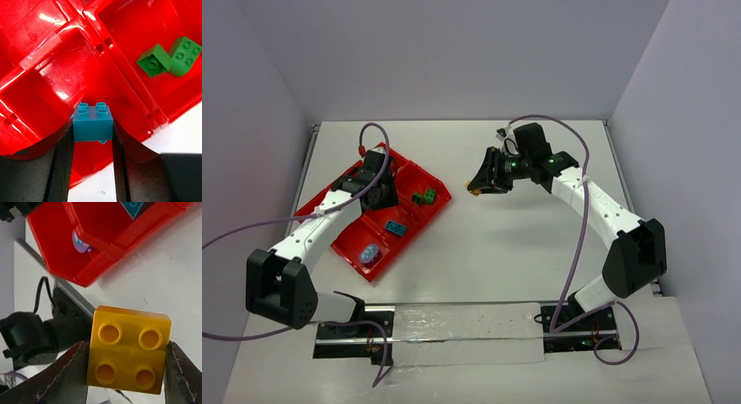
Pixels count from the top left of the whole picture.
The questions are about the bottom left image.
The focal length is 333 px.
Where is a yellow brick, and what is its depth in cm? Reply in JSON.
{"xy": [128, 350], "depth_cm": 13.5}
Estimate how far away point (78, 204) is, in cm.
41.0
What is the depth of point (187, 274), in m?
0.400
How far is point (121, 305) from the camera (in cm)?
51.9
